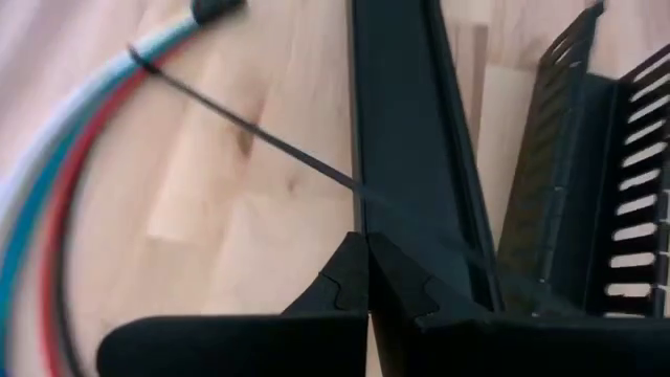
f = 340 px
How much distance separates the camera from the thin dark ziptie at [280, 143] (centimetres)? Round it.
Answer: ~20 cm
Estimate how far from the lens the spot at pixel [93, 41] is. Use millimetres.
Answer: ~219 mm
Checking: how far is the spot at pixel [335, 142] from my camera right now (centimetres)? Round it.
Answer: ~20 cm
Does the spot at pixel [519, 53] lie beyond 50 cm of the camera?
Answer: no
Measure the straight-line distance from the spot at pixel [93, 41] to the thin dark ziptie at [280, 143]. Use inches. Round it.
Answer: ~6 in
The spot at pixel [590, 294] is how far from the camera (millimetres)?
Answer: ~173 mm
